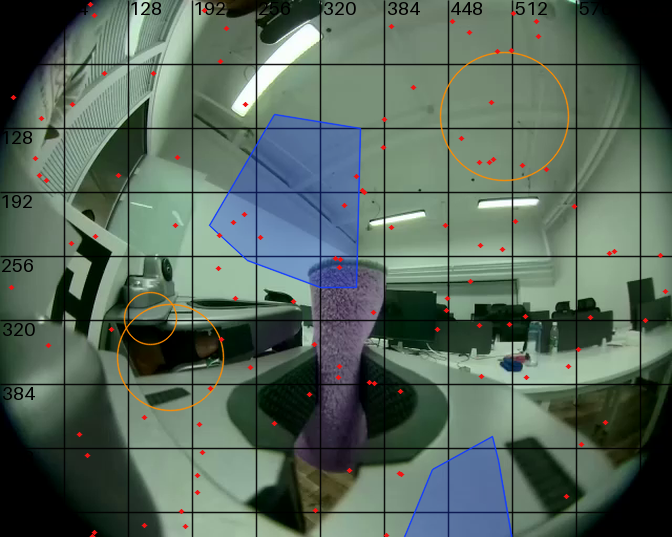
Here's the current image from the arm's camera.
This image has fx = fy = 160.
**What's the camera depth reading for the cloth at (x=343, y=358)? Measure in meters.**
0.09

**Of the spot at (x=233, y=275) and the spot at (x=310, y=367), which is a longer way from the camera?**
spot at (x=233, y=275)

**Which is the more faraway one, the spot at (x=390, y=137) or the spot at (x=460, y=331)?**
spot at (x=390, y=137)

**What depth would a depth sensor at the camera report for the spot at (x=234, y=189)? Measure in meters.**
2.20

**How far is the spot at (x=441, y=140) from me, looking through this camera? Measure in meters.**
1.74

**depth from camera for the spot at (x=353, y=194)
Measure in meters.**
3.39

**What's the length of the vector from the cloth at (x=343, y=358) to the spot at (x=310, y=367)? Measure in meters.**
0.02

